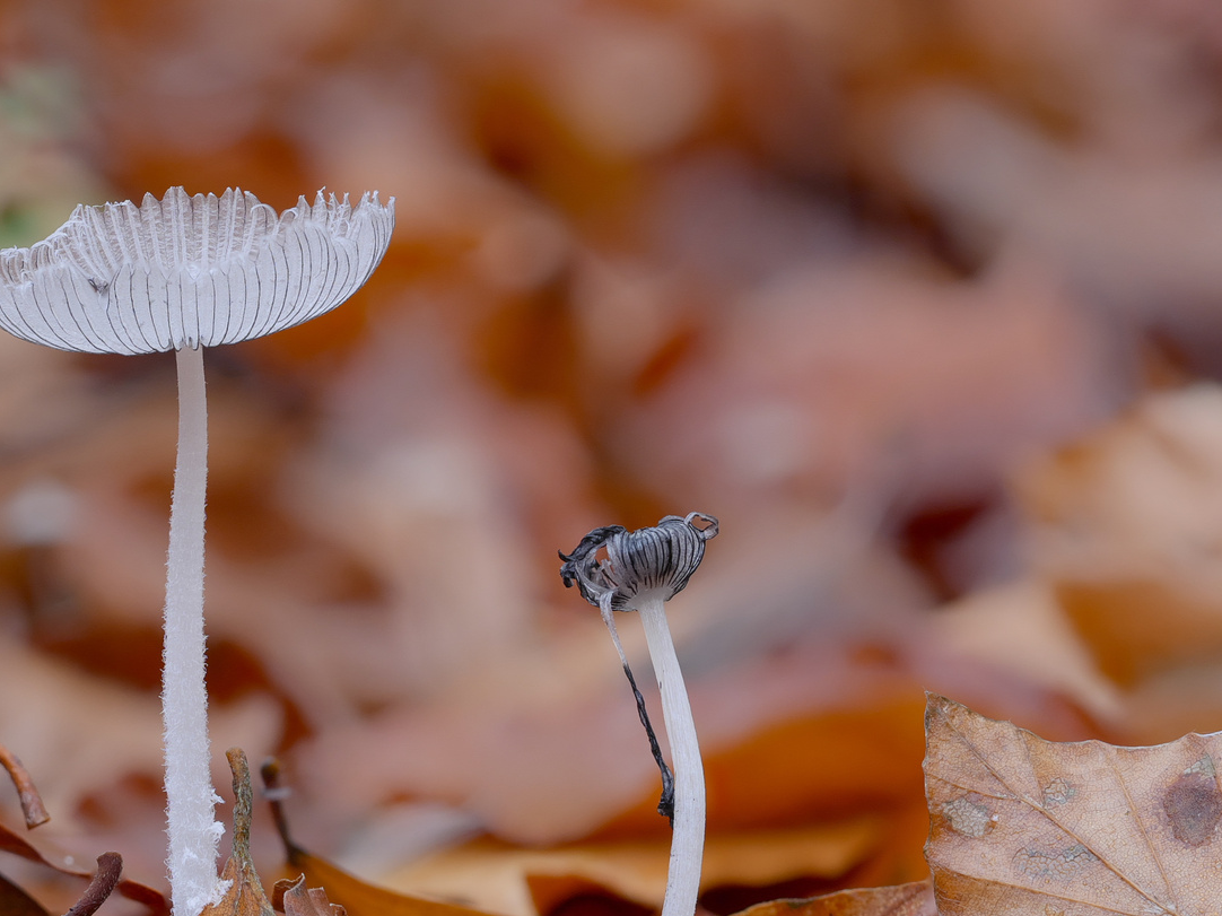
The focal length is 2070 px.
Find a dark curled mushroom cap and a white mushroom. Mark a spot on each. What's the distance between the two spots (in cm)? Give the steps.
Dark curled mushroom cap: at (638, 560), depth ≈ 15.6 cm
White mushroom: at (183, 311), depth ≈ 15.1 cm
Offset across the image ≈ 3.8 cm
Depth offset = 15.6 - 15.1 = 0.5 cm
Straight-line distance = sqrt(offset across the image^2 + depth offset^2) = sqrt(3.8^2 + 0.5^2) = 3.8 cm
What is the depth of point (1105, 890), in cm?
15.5
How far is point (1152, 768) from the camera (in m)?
0.158
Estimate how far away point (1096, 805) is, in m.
0.157
